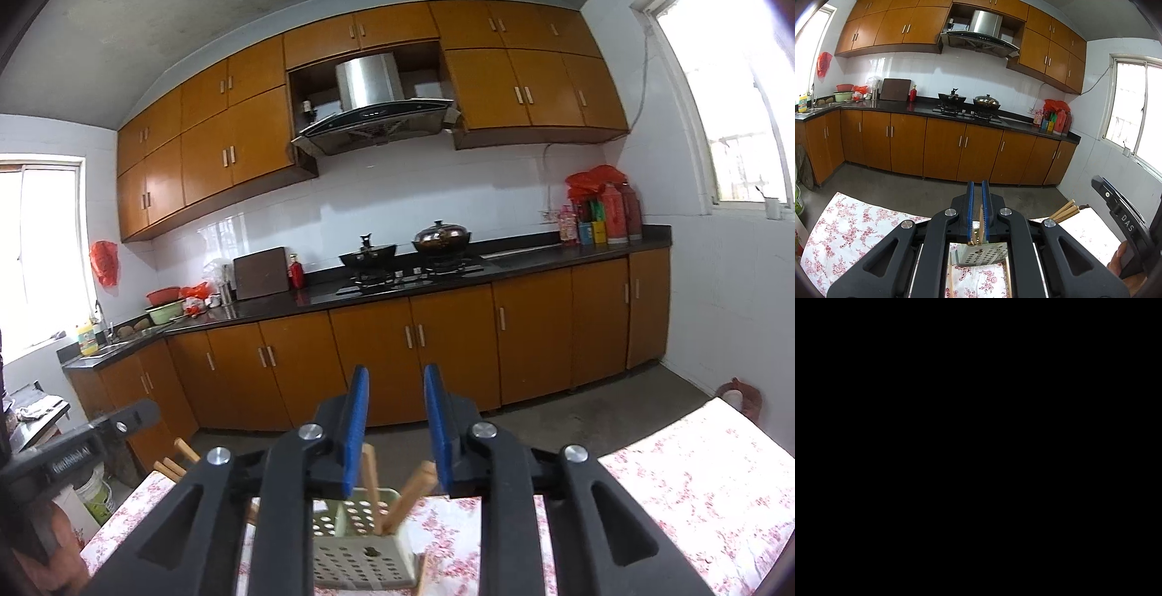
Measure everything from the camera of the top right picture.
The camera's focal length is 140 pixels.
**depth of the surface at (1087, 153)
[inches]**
I'd estimate 55.3 in.

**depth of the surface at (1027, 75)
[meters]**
Around 1.645 m.

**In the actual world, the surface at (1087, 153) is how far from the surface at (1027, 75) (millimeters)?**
Around 1293 mm.

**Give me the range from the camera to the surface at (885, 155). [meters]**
The surface at (885, 155) sits about 1.239 m away.

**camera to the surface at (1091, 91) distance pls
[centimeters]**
Looks like 131.4 cm.

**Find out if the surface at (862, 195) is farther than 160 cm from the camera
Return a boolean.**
False

